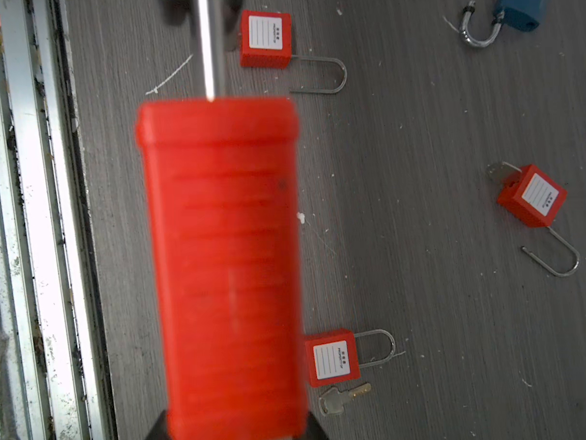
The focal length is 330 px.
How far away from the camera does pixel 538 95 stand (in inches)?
15.31

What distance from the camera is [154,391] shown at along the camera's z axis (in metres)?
0.265

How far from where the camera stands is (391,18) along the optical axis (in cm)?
35.5

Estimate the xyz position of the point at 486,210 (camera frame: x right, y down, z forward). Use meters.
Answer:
(0.188, -0.007, 0.363)

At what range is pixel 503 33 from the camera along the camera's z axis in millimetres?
385

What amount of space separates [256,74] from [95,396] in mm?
311

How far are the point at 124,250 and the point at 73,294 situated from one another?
5.6 centimetres

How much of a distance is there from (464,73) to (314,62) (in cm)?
15.6

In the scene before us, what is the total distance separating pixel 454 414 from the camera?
33.4cm

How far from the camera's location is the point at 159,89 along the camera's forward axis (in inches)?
11.48

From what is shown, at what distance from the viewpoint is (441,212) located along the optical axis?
13.78 inches

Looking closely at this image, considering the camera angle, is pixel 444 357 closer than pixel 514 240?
Yes

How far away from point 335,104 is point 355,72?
37 mm

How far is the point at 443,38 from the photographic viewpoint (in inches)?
14.48

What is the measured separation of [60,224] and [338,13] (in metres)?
0.325

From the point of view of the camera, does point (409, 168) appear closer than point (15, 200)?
No

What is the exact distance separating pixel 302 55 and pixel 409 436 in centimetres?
35.7

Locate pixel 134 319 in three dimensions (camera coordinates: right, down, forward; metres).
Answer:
(-0.142, 0.083, 0.267)

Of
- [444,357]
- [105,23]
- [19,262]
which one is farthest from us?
[444,357]

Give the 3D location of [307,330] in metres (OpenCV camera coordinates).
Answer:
(0.010, 0.098, 0.305)

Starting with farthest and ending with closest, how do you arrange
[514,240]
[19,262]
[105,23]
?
[514,240], [105,23], [19,262]

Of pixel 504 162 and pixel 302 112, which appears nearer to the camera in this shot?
pixel 302 112

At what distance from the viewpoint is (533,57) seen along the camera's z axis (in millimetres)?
391
